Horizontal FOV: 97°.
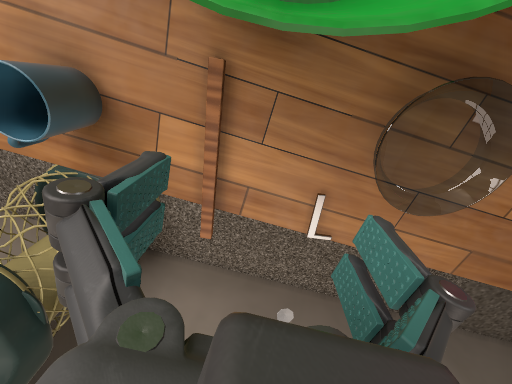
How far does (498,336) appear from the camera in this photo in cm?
167.5

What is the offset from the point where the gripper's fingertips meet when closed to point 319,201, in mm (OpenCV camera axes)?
(122, 1, 310)

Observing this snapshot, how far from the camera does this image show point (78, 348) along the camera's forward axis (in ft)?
0.125

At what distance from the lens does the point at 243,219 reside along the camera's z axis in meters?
1.340

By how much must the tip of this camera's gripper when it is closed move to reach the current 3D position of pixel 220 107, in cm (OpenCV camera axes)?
(-6.0, -15.5, 23.4)

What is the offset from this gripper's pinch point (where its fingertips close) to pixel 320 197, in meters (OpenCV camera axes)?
(0.123, -0.007, 0.306)

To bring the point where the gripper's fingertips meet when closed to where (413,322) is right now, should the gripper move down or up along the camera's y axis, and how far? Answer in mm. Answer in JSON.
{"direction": "down", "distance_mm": 20}

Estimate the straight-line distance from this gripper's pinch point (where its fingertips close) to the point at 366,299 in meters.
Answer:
0.067

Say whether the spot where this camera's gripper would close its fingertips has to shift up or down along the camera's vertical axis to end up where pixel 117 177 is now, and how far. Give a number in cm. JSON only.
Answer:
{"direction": "up", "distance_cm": 2.4}

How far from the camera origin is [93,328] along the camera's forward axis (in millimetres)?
48

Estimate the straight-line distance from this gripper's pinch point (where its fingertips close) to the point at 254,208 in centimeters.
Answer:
33.4

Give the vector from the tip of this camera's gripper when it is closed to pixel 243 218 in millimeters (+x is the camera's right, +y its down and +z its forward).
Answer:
(-76, 138, 1202)

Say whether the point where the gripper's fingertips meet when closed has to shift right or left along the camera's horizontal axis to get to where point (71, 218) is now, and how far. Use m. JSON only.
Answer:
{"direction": "left", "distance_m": 0.058}

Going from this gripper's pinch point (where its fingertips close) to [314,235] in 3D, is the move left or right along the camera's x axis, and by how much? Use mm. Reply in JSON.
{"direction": "right", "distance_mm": 122}

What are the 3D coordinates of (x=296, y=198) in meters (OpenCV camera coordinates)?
(0.081, 0.013, 0.453)

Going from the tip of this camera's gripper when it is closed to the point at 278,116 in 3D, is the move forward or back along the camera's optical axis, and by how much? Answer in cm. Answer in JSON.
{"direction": "forward", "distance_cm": 25.1}

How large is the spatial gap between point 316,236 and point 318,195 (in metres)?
0.098

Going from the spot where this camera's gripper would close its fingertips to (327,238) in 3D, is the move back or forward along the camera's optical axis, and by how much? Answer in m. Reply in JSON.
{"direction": "forward", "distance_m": 0.348}
